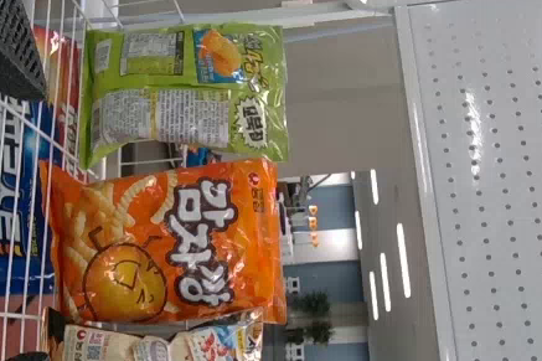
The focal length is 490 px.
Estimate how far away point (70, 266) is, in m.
0.427
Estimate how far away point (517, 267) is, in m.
0.455
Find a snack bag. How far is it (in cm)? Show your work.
Location: (170, 246)
Endpoints: (52, 250), (278, 241)
Span in the image = √((278 - 52)² + (250 - 241)²) = 226 px
Physical span ≈ 21.1 cm
Depth = focal length · physical span / span in the image = 490 · 21.1 / 226 = 45.7 cm
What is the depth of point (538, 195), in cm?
46.7
